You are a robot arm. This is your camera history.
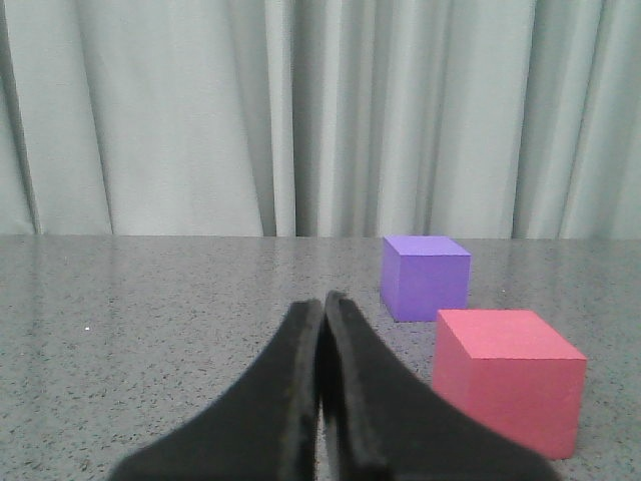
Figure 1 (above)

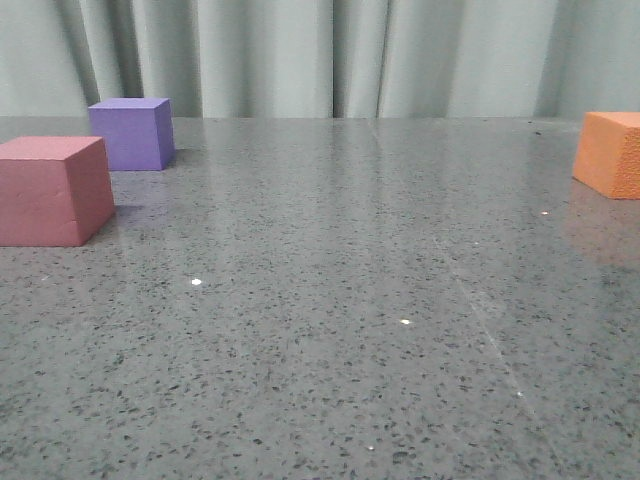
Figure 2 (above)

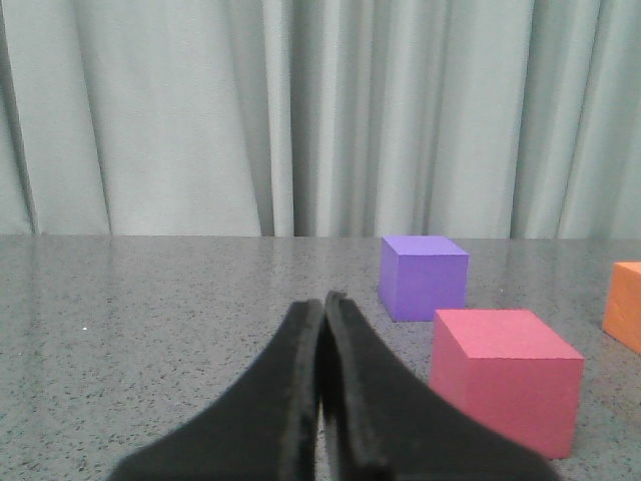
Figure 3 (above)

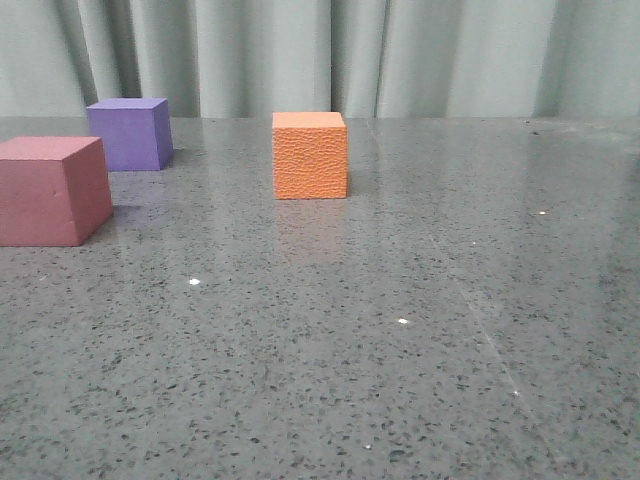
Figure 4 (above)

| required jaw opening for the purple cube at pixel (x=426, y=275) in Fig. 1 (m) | 0.082 |
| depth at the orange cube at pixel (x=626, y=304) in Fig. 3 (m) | 0.389 |
